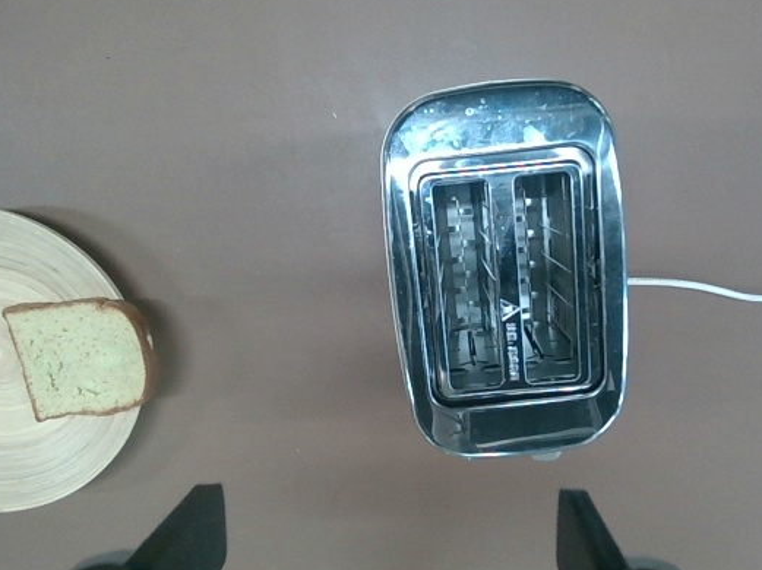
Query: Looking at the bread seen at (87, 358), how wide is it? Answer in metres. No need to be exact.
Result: 0.13 m
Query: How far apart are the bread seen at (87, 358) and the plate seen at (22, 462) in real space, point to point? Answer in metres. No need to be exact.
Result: 0.15 m
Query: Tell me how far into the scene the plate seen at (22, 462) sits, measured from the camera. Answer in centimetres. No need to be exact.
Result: 58 cm
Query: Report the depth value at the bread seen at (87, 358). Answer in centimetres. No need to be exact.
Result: 55 cm
